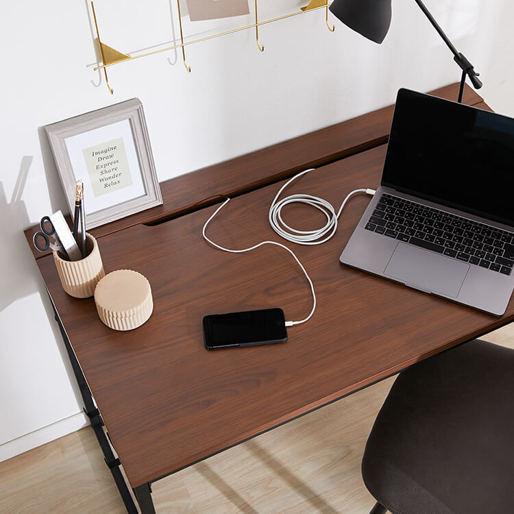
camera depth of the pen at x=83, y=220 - 5 ft
